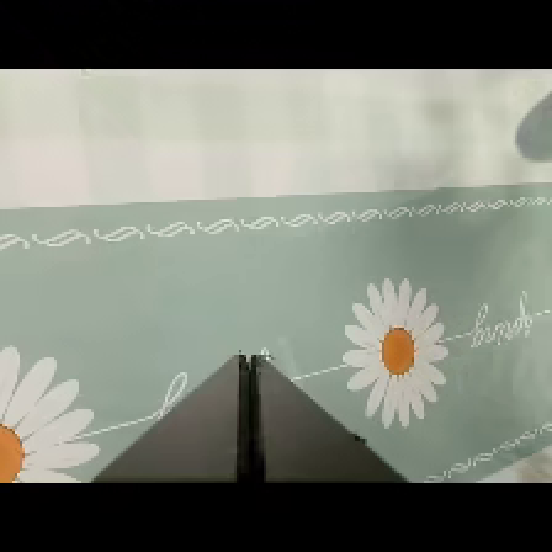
farther from camera (the spot at pixel column 383, row 87 vs the spot at pixel column 232, row 240): the spot at pixel column 383, row 87
depth of the spot at pixel column 397, row 92: 49.8cm
the spot at pixel column 309, row 225 observed depth: 43.5cm
the spot at pixel column 518, row 405/the spot at pixel column 134, row 425 farther from lens: the spot at pixel column 518, row 405
the spot at pixel column 358, row 144 z distance from camera: 46.8cm
